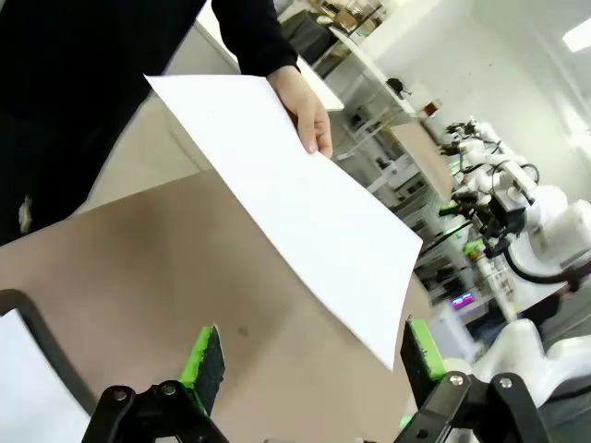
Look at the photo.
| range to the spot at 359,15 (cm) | 312 |
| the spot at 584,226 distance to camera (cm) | 47 |
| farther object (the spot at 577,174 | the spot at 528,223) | spot at 577,174 |
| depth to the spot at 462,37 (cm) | 342 |
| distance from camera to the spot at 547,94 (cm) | 306 |
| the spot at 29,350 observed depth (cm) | 23 |
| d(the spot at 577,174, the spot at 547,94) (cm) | 120 |
